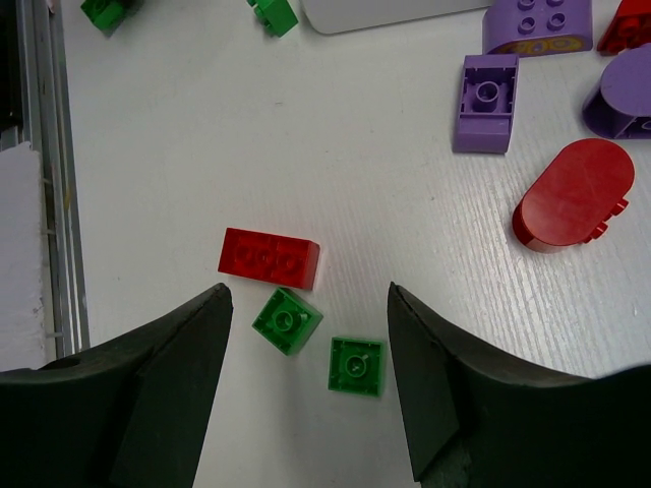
Operator: Give the distance from the end effector fingertips to the square green brick seen at <288, 320>.
Robot: about 122 millimetres
Operator: Give the distance from the end effector fingertips to the green lego seen at <277, 15>.
Robot: about 243 millimetres
